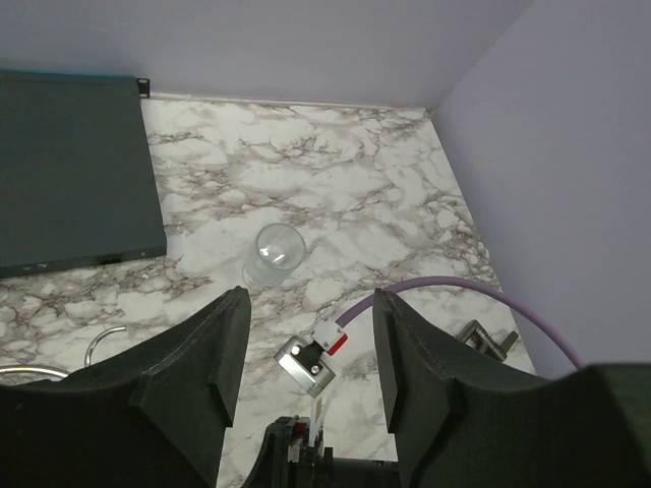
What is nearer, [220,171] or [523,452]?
[523,452]

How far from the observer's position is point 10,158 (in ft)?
1.63

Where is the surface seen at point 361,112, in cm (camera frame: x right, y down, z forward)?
(6.9, -28.9, 84.3)

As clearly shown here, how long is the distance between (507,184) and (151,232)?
67.1 centimetres

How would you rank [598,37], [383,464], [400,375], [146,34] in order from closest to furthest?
[400,375] < [383,464] < [146,34] < [598,37]

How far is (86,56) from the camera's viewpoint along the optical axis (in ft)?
1.86

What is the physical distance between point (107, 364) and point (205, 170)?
0.61 metres

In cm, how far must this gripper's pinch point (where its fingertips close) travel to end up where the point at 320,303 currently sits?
49.3

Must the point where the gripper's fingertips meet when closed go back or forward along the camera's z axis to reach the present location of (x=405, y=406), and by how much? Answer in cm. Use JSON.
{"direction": "back", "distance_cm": 4.9}

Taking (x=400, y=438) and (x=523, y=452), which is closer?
(x=523, y=452)

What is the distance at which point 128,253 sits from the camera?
20.46 inches

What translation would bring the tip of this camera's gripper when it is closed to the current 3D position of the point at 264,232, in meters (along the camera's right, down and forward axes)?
(-0.082, -0.042, 0.404)

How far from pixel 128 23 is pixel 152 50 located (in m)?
0.05

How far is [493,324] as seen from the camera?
0.76 metres

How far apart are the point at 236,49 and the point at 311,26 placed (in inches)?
4.94

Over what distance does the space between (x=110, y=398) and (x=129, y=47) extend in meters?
0.66

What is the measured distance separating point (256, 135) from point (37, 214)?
14.24 inches

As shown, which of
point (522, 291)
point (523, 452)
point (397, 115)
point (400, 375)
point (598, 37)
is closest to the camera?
point (523, 452)

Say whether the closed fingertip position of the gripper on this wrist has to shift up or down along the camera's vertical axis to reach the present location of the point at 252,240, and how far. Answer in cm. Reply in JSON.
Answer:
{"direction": "up", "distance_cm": 3.2}

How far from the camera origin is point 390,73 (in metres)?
0.79

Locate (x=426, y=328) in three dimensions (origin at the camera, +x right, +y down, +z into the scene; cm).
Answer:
(2.5, 2.0, 10.2)

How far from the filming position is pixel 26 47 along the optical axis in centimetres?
53.2

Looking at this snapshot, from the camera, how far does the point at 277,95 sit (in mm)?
757

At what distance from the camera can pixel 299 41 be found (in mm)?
652

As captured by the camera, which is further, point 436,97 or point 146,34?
point 436,97

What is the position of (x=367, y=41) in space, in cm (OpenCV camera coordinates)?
(6.8, -36.4, 69.4)

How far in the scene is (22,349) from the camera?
1.522 ft
